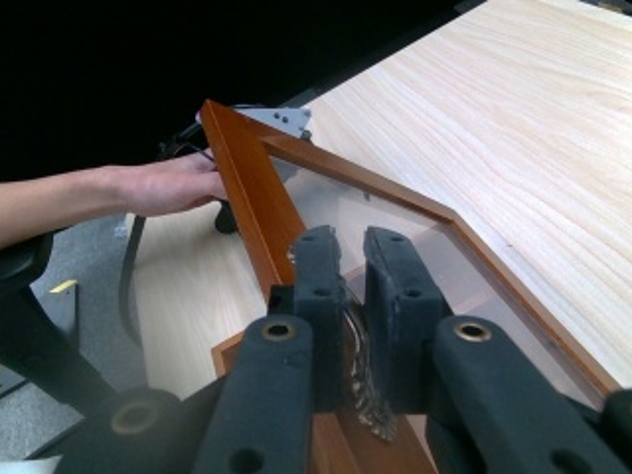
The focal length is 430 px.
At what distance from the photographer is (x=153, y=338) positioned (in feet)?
1.34

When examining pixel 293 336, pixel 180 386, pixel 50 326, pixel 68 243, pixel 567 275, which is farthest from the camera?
pixel 68 243

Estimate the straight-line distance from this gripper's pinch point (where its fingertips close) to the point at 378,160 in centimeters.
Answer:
35.8

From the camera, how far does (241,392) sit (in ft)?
0.19

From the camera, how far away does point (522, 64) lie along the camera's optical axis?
18.49 inches

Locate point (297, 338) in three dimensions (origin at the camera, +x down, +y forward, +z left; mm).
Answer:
(16, 69, 3)

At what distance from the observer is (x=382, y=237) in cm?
10.5

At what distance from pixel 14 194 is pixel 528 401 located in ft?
1.48

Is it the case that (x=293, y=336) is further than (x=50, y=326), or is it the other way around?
(x=50, y=326)

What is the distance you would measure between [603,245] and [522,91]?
0.658ft

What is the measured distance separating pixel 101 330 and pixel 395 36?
129.6 centimetres

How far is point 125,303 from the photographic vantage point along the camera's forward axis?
1.596 feet

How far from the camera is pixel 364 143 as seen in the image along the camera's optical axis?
0.48 m

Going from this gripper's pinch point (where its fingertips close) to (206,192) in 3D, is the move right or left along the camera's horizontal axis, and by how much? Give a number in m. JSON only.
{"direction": "left", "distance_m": 0.099}

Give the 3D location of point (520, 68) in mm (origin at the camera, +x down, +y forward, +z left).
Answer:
(-184, 467, -223)

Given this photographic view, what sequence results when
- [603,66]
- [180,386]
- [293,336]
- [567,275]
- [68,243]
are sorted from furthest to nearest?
[68,243], [603,66], [180,386], [567,275], [293,336]

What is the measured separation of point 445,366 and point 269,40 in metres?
0.66

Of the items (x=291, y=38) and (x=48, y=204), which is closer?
(x=48, y=204)

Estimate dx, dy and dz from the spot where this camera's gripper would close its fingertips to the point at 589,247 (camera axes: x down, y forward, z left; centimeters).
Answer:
(0.2, 20.8, -19.7)

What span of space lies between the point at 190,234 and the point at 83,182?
0.425 ft

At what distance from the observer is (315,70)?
69.5 cm

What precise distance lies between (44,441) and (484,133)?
1416 mm

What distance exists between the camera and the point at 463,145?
426mm

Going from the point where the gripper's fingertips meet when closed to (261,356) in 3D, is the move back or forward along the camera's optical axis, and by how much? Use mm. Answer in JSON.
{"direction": "back", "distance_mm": 48}

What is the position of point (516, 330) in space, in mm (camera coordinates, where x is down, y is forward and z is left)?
(58, 265, -124)

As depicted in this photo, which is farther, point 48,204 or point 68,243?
point 68,243

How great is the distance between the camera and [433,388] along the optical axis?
7.6 centimetres
